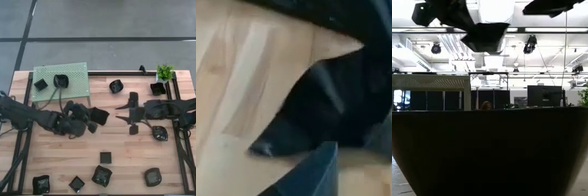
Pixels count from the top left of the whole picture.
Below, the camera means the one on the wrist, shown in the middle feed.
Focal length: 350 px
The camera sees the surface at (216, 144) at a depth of 0.403 m.
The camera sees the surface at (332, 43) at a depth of 0.601 m.
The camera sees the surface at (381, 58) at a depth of 0.201 m.
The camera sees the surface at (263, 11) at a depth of 0.611 m.
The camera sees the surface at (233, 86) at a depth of 0.470 m.
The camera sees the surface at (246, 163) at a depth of 0.395 m.
